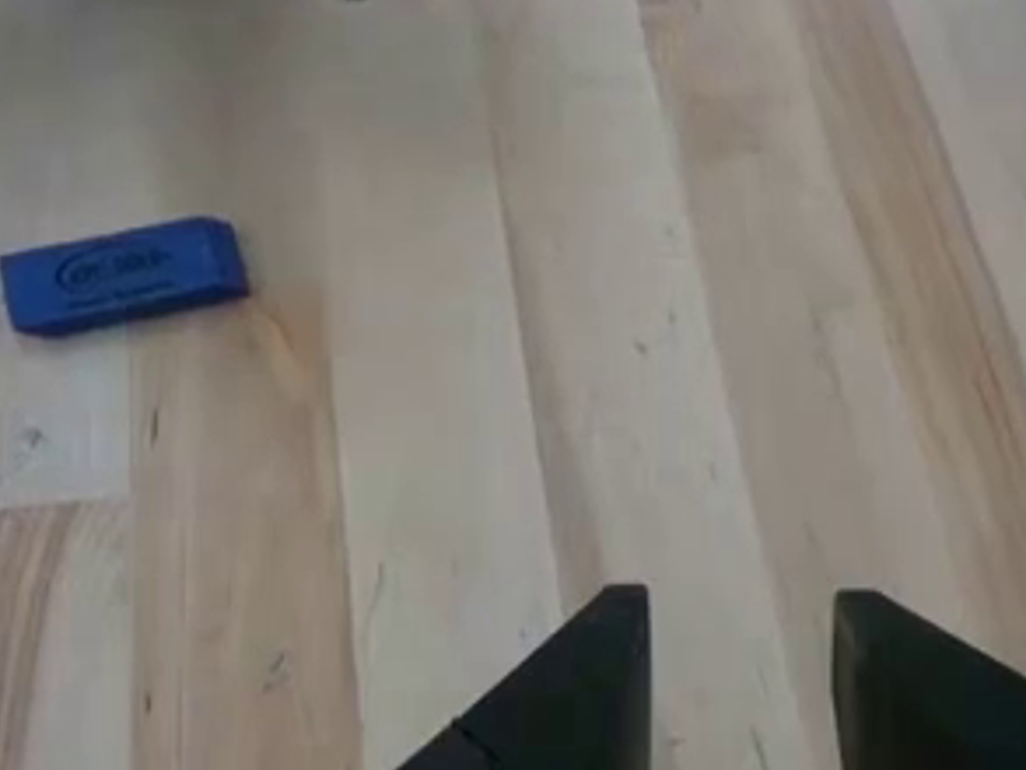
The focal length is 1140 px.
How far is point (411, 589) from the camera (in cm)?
23.6
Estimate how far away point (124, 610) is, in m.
0.225
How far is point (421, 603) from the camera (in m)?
0.235
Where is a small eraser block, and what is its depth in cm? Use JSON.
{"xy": [145, 271], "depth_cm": 24.9}
